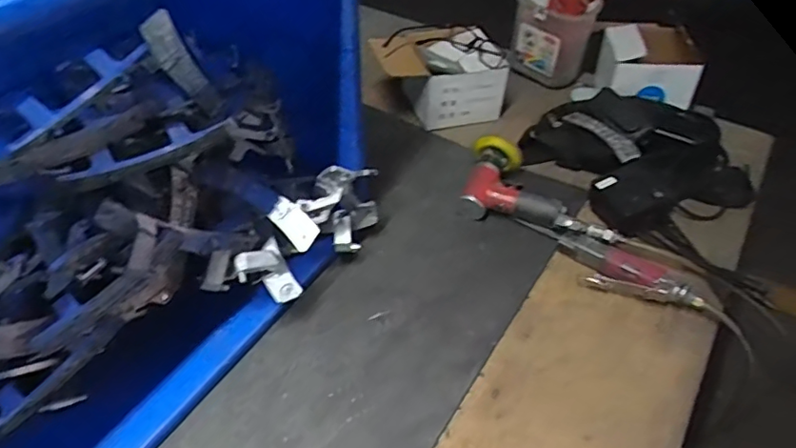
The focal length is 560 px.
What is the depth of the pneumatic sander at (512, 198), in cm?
76.0
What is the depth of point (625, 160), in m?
0.765
